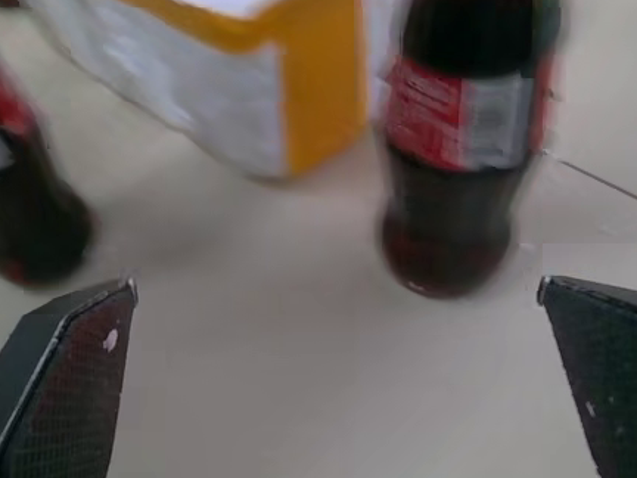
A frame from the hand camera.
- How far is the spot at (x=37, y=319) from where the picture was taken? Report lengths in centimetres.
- 7.3 centimetres
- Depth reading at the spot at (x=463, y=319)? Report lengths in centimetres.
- 24.9 centimetres
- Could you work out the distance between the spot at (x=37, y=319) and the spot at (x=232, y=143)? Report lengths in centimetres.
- 22.4 centimetres
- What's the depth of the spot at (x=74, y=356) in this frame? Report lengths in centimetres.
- 7.0 centimetres
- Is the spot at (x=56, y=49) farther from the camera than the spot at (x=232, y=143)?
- yes
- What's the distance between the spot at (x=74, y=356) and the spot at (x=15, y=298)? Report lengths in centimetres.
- 23.0 centimetres
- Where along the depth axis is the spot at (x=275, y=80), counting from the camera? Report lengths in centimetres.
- 24.1 centimetres
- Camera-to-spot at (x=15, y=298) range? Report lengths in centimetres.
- 26.8 centimetres
